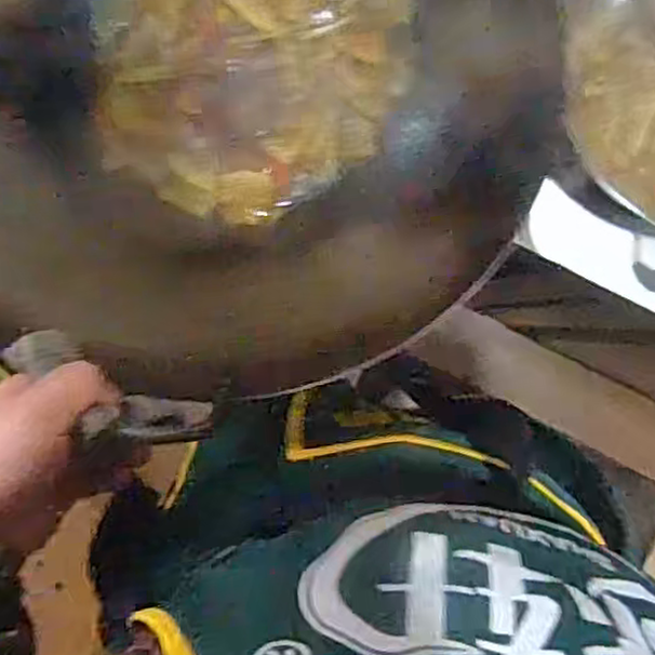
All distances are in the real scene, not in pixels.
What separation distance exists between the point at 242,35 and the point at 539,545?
42.9 centimetres

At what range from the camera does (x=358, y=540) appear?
325 mm

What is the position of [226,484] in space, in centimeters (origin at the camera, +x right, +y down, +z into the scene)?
(-5.7, 8.5, 42.6)

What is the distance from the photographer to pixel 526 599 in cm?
29.4

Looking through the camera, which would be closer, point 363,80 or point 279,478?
point 279,478

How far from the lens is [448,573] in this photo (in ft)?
0.976

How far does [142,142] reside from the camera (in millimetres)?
560

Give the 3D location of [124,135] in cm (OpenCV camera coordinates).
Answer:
(-15.5, -14.7, 55.6)

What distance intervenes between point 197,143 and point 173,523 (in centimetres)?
29.3

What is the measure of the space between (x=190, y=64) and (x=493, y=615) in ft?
1.478

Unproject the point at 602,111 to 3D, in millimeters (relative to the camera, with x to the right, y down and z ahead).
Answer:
(224, -177, 604)

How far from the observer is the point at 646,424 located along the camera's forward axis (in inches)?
24.50

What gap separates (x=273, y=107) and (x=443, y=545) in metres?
0.378

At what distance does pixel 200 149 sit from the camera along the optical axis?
570 millimetres

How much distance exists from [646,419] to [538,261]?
0.499ft

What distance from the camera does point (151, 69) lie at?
0.562 m

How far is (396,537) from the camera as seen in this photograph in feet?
1.057

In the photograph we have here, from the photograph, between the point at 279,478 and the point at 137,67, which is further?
the point at 137,67

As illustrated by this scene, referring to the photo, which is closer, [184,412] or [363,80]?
[184,412]

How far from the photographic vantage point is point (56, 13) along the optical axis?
1.764ft

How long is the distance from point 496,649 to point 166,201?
0.399m
